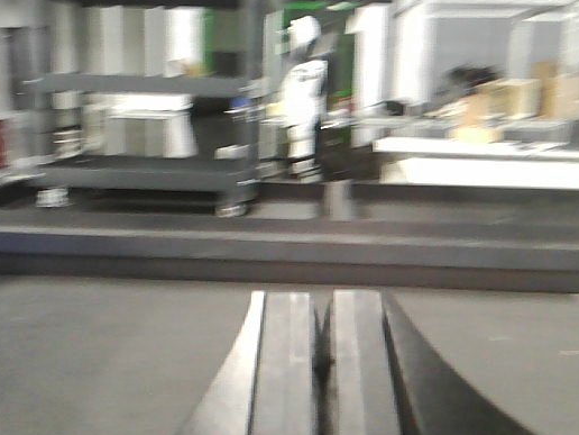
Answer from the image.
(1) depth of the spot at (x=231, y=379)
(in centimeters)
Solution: 8.9 cm
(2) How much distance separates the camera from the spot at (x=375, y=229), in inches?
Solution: 44.7 in
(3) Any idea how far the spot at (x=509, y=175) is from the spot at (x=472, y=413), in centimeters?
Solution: 226.4 cm
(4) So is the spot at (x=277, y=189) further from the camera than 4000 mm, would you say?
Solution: no
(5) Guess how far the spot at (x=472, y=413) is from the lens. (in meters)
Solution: 0.074 m
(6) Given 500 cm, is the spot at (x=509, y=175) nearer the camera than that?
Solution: yes
